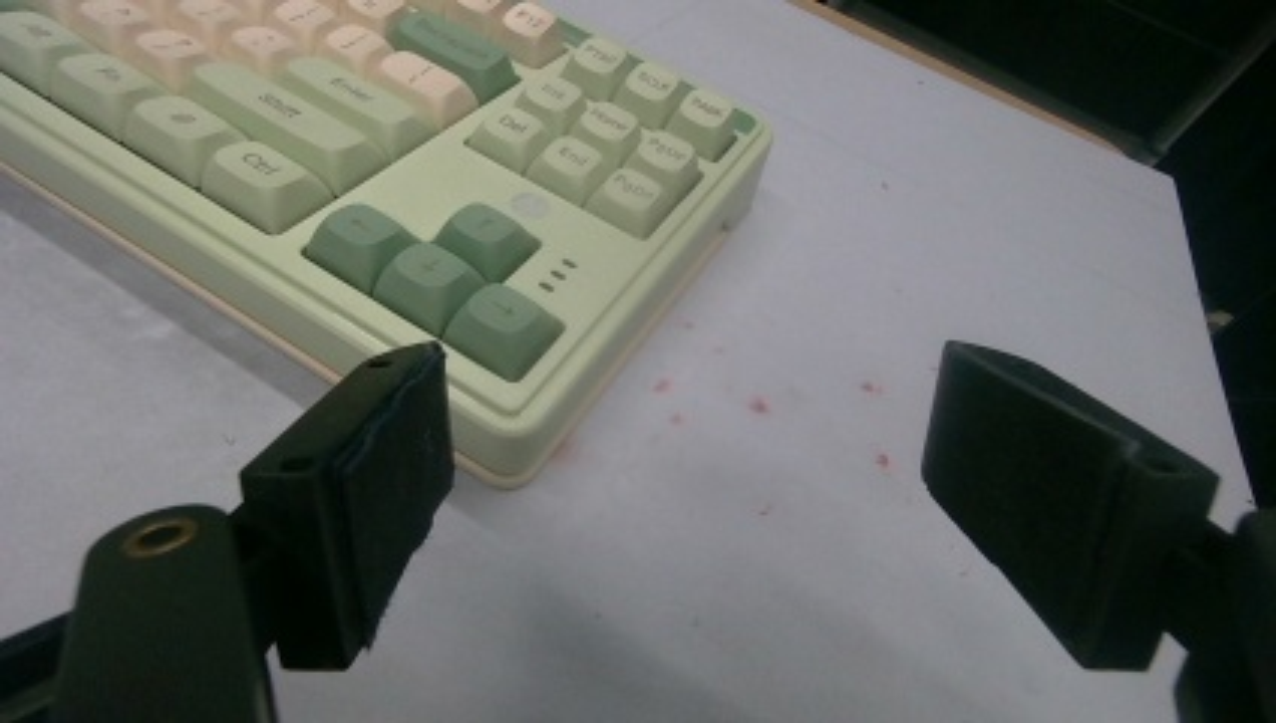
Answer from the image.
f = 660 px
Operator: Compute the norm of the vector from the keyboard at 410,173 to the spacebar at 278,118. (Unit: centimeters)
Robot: 3.2 centimeters.
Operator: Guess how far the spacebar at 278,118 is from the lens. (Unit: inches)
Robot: 6.2 inches.
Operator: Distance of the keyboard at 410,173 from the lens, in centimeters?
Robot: 16.7 centimeters.
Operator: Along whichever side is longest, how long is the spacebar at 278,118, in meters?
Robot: 0.051 meters.
